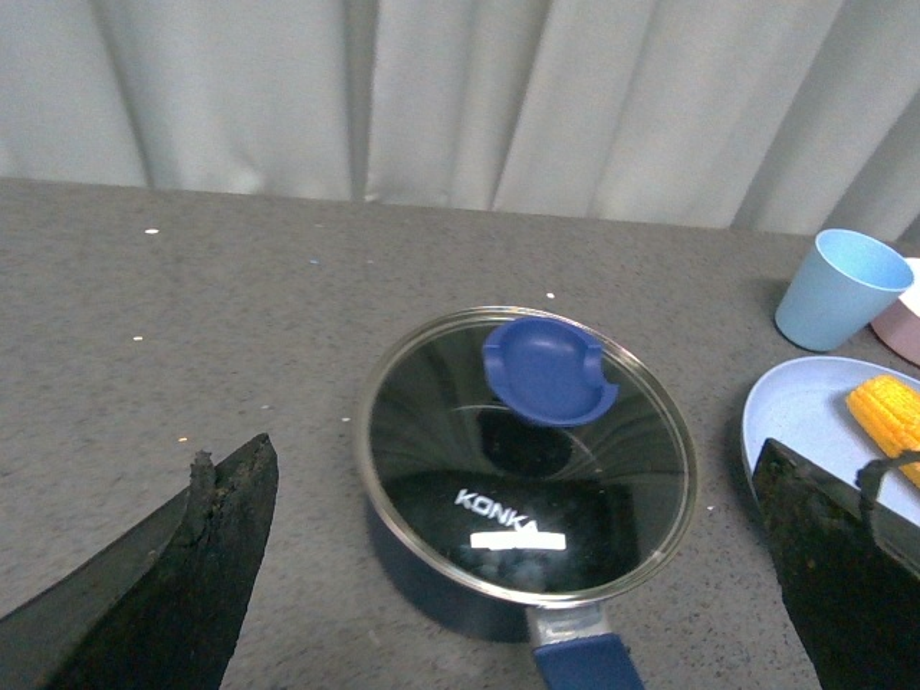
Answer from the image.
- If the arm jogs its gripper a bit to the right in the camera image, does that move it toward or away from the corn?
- Toward.
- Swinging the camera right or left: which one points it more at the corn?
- Right.
